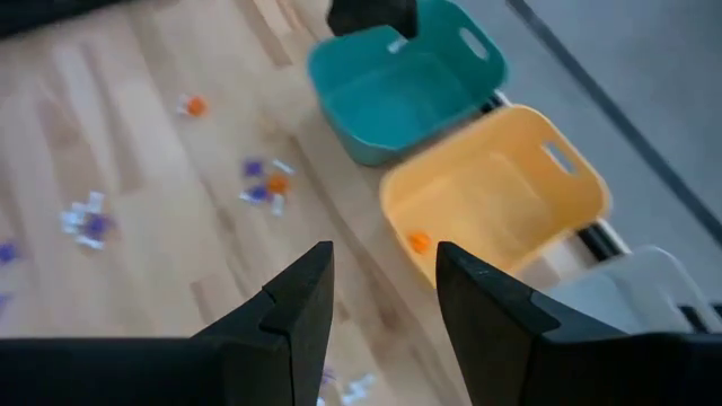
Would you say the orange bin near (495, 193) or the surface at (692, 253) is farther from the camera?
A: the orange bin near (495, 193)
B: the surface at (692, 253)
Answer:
B
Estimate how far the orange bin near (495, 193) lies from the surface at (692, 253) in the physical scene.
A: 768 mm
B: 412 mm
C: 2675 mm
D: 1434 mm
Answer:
D
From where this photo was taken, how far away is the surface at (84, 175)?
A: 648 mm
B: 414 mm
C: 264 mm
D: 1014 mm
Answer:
B
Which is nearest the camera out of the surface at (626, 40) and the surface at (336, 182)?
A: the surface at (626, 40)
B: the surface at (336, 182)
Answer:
B
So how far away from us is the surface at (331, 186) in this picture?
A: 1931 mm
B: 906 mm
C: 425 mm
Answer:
C
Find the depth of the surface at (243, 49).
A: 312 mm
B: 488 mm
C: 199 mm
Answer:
B
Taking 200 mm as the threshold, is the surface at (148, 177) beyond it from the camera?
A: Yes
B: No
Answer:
A
